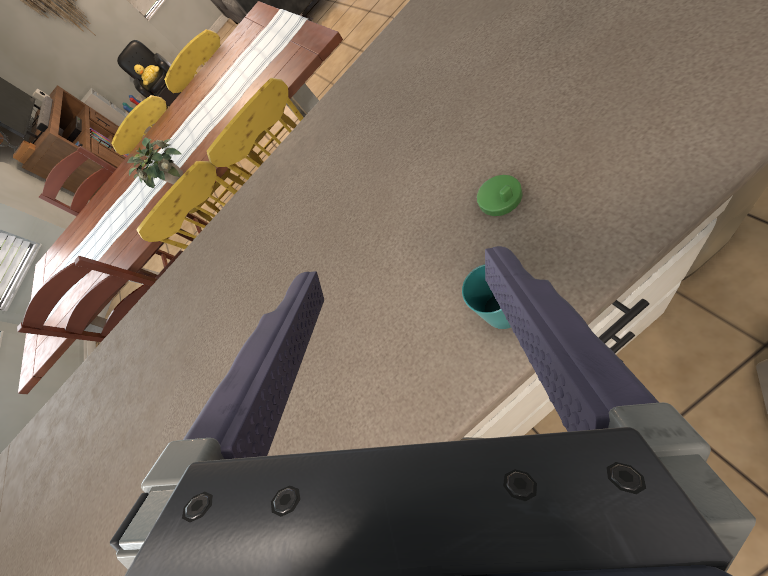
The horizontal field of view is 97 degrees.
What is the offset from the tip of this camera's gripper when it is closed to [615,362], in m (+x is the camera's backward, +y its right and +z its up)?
(0.084, 0.048, -0.025)

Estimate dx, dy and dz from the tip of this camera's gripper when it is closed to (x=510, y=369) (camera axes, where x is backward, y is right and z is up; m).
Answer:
(-0.287, 0.160, -0.115)

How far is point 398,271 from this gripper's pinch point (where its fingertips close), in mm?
435

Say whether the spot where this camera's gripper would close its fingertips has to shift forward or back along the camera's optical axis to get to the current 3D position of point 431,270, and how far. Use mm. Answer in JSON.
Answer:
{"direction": "forward", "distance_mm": 402}

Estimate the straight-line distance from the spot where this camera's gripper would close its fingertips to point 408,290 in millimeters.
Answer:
411

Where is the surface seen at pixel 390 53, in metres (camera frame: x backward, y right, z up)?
(-0.862, 0.016, 0.594)

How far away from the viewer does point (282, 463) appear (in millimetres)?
61

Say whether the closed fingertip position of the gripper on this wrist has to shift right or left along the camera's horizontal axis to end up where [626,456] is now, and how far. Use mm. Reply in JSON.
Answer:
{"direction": "right", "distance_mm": 29}

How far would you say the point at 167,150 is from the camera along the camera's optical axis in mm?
1497

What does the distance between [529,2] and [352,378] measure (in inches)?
32.13

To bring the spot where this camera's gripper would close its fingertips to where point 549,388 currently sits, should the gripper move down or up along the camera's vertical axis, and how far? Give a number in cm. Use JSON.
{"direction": "down", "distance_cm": 3.5}

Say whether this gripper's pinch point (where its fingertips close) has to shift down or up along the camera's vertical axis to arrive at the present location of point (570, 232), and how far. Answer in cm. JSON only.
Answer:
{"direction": "up", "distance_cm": 7.2}

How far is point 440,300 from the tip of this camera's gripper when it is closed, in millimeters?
384

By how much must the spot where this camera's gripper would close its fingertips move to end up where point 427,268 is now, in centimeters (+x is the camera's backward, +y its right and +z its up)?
(-40.8, 6.5, 2.7)

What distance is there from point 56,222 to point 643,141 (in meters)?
4.10

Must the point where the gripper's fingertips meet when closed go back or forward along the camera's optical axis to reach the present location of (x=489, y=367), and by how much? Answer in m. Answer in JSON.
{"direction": "forward", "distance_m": 0.301}

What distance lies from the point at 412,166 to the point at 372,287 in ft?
0.86

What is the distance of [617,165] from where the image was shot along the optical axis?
485 mm

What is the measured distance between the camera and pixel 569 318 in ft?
0.33

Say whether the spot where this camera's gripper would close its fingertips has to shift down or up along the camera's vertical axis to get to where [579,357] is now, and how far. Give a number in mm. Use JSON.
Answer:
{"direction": "down", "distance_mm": 24}
